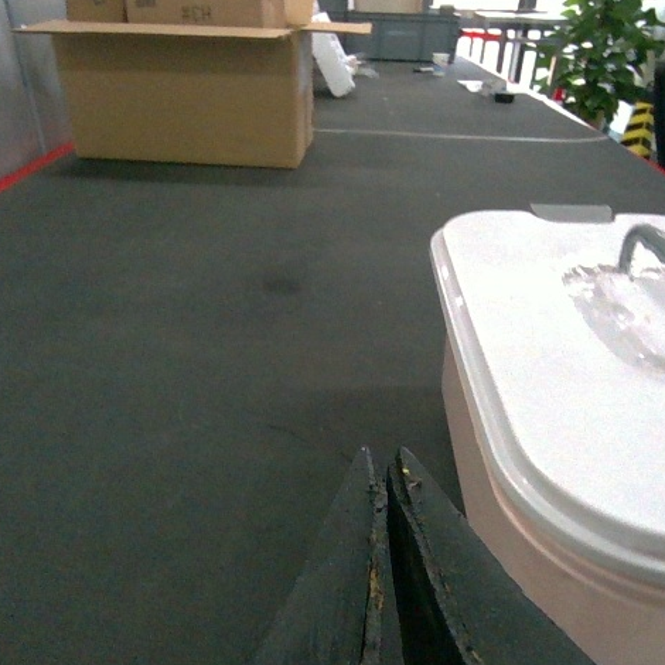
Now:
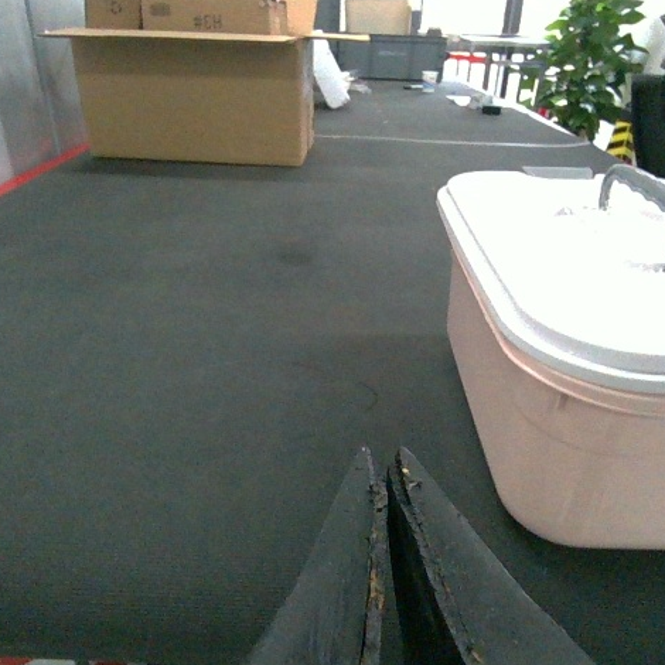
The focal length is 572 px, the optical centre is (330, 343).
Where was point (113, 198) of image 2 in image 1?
[94, 209]
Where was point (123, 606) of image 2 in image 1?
out of view
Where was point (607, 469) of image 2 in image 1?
[622, 641]
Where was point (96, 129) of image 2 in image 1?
[81, 129]
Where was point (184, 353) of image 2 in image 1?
[149, 411]
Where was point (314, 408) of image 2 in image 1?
[288, 488]
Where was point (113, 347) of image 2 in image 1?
[72, 404]
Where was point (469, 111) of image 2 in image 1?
[480, 98]
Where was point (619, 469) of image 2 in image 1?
[636, 641]
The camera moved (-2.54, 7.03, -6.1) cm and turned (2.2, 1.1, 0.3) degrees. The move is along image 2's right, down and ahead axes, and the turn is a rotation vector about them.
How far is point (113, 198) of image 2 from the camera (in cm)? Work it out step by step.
In image 1: (94, 209)
Lens distortion: small
Corrected for the turn = (94, 209) rotated by (-2.2, -1.1, -0.3) degrees = (82, 232)
Disparity in y = 232 - 198 = 34 px
Pixels from centre = 232 - 343 = -111 px
Depth = (focal length * move down - pixels from centre * move ahead) / disparity = (572 * 7.03 - (-111) * (-6.1)) / 34 = (4021.16 - 677.1) / 34 = 3344.06 / 34 = 98.4 cm
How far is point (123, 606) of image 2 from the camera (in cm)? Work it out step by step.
In image 1: out of view, so can't triangulate
Depth: about 33.6 cm
